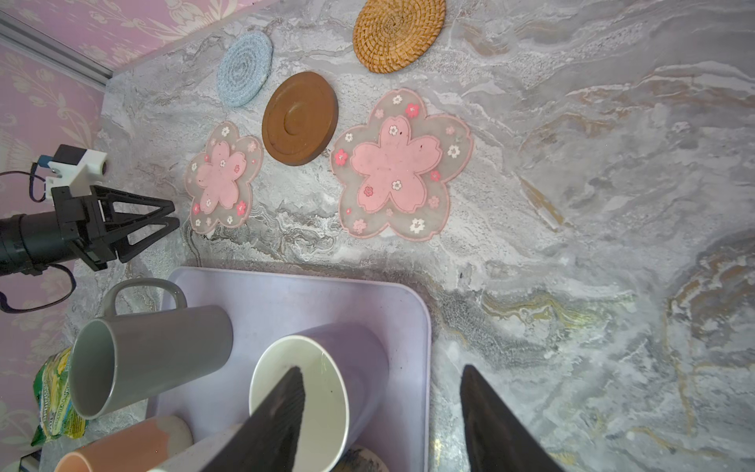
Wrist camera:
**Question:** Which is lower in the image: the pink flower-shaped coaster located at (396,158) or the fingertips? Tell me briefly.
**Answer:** In the image, the fingertips appear lower than the pink flower-shaped coaster located at (396,158).

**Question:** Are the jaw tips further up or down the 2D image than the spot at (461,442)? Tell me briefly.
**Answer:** In the 2D image, the jaw tips appear further up.

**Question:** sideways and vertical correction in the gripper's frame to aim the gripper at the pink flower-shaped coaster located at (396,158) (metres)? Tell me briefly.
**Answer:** It's 0.021 metres right and 0.026 metres up.

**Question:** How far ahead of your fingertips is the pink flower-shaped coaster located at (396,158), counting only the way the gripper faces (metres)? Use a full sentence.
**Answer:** In the gripper's forward direction, the gap from the tips to the pink flower-shaped coaster located at (396,158) measures 0.215 metres.

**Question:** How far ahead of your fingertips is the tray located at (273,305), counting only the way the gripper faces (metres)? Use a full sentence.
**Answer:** In the gripper's forward direction, the gap from the tips to the tray located at (273,305) measures 0.180 metres.

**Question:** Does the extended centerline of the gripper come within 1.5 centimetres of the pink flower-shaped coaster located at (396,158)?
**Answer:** no

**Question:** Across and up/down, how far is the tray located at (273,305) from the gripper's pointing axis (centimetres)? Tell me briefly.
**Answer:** The gripper should go 12.1 centimetres left and 12.6 centimetres down.

